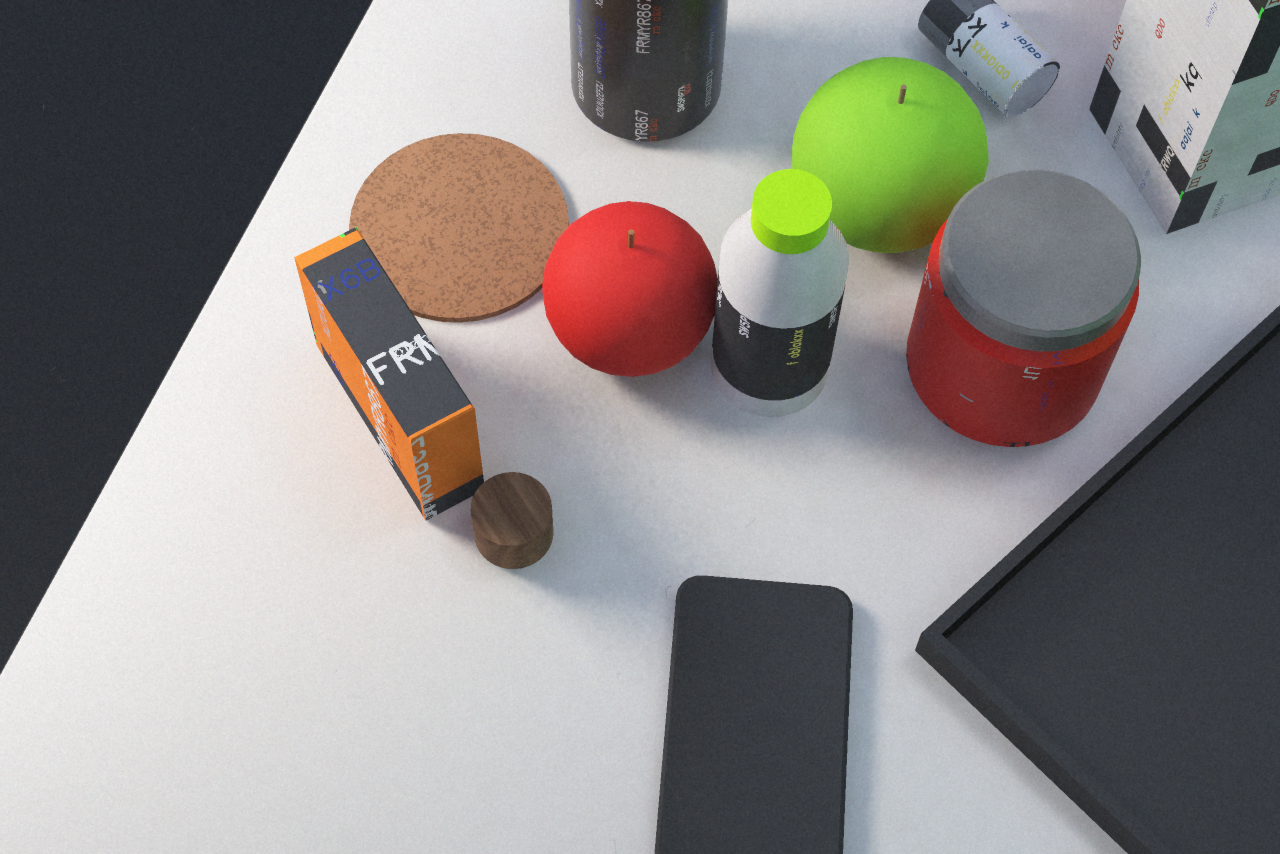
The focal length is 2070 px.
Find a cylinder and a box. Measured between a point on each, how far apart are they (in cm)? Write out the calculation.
Cylinder: pixel (512, 520), depth ≈ 82.8 cm
Box: pixel (392, 373), depth ≈ 80.2 cm
Offset in the image plane ≈ 7.4 cm
Depth offset = 82.8 - 80.2 = 2.6 cm
Total distance = √(offset in the image plane² + depth offset²) = √(7.4² + 2.6²) = 7.8 cm
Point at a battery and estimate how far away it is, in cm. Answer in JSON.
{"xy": [991, 52], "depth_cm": 93.1}
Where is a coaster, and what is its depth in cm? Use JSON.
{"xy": [461, 224], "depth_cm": 91.6}
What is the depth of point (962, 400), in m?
0.846
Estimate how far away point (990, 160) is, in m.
0.940
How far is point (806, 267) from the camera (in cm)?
79.0
